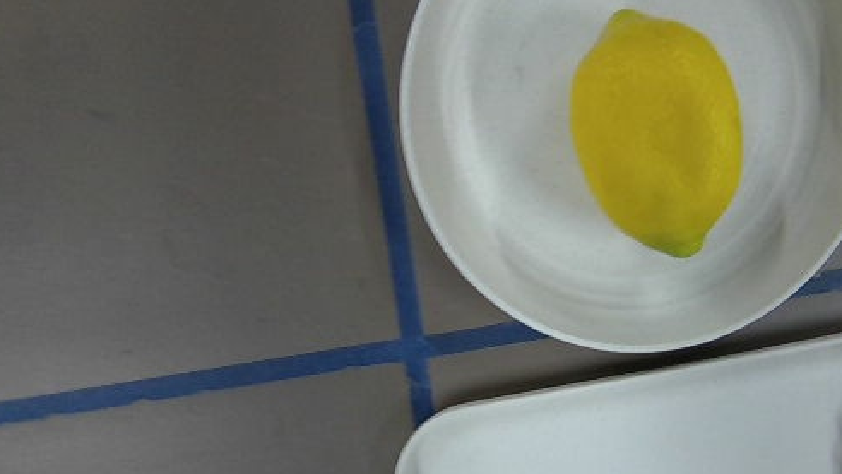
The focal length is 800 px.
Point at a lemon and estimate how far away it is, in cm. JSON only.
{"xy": [656, 115], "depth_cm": 27.9}
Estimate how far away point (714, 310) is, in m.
0.340
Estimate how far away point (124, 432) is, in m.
0.336
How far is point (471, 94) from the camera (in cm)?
32.5
